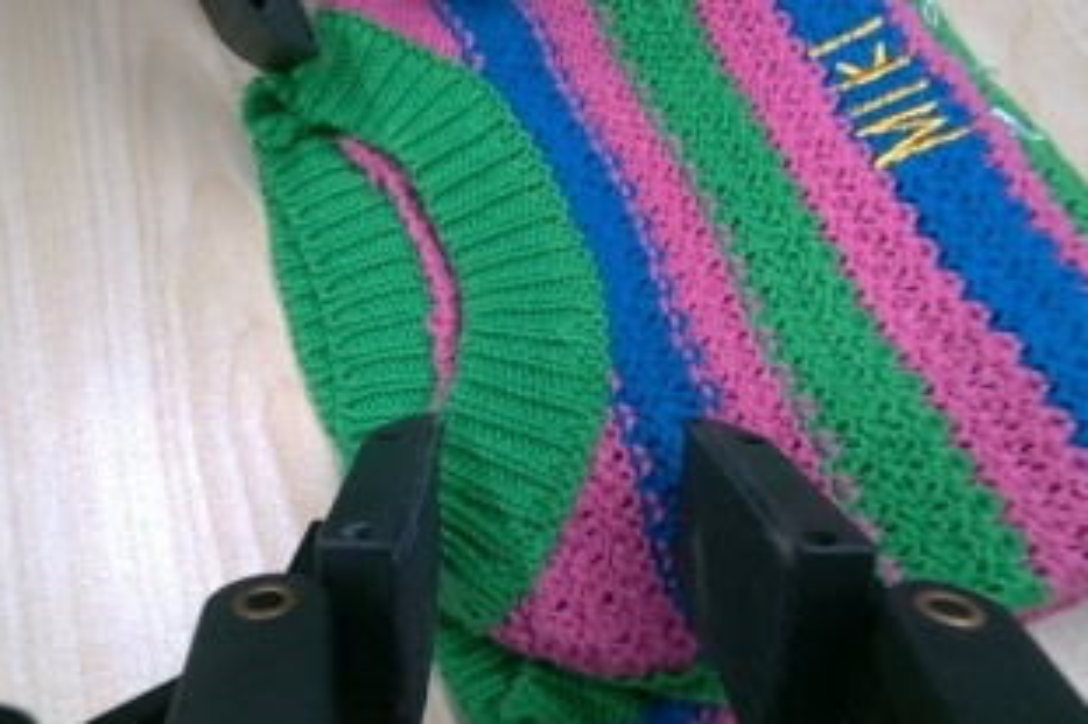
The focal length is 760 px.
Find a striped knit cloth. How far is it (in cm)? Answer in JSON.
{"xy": [648, 215], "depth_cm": 11.6}
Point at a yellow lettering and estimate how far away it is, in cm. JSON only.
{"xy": [914, 120], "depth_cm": 11.4}
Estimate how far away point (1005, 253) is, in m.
0.102
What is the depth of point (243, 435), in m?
0.129
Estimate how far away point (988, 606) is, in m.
0.066
